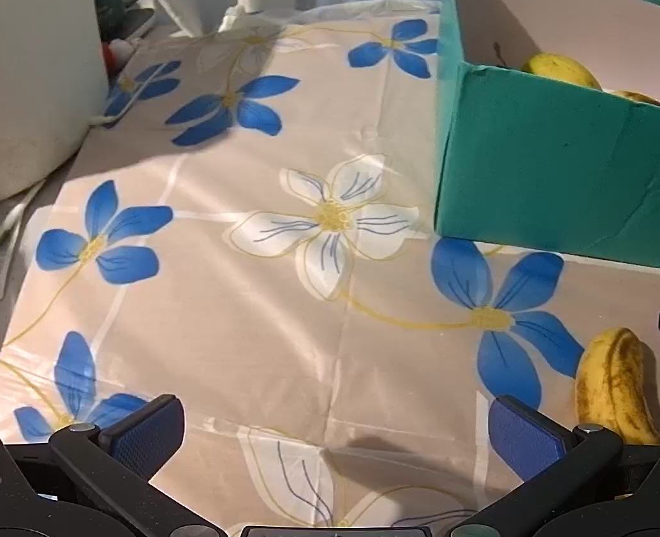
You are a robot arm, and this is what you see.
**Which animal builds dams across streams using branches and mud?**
Beavers build dams from branches and mud.

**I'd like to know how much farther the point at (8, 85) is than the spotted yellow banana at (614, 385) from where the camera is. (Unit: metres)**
0.095

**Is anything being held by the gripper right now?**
No, the gripper is open and isn't holding anything.

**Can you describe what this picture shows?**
A gripper hovers over a flower-patterned tablecloth with a banana at the right, an open box holding yellow fruit, and a white object at the upper left.

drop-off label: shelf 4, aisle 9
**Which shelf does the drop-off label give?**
The label gives shelf 4.

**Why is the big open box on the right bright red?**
It's actually teal green, not red.

